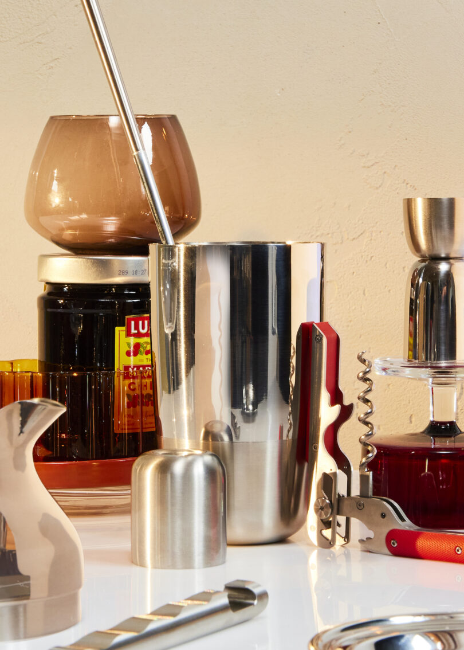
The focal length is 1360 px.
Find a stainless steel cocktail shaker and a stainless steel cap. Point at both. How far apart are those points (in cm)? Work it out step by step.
Stainless steel cocktail shaker: pixel (236, 368), depth: about 60.3 cm
Stainless steel cap: pixel (177, 509), depth: about 56.7 cm
Offset in the image plane: about 6.3 cm
Depth offset = 60.3 - 56.7 = 3.6 cm
Total distance = sqrt(offset in the image plane^2 + depth offset^2) = sqrt(6.3^2 + 3.6^2) = 7.3 cm
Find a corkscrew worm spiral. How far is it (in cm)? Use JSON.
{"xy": [366, 413], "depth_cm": 62.7}
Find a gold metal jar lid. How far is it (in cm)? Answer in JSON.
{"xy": [93, 269], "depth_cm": 66.9}
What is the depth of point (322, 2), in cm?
91.9
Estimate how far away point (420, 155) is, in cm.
91.5
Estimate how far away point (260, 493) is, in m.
0.606
